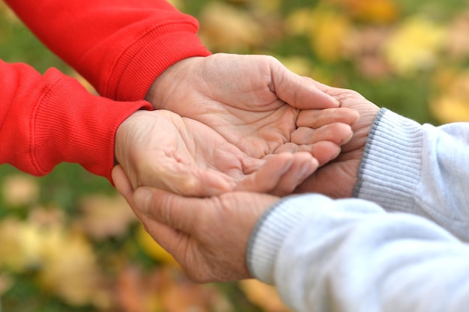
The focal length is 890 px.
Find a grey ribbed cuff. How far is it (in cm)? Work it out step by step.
Position in the image: (391, 162)
Edge pixels: (385, 208), (397, 114)
Size in the image = √((397 − 385)² + (208 − 114)²) = 95 px
Actual size ≈ 6.7 cm
Distance = focal length × actual size / size in the image = 890 × 6.7 / 95 = 62.8 cm
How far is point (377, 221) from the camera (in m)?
0.55
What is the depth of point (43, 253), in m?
0.81
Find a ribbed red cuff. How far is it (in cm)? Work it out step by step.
Position in the image: (78, 129)
Edge pixels: (31, 142), (150, 105)
Size in the image = √((150 − 31)² + (142 − 105)²) = 125 px
Actual size ≈ 9.2 cm
Distance = focal length × actual size / size in the image = 890 × 9.2 / 125 = 65.5 cm
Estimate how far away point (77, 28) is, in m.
0.72
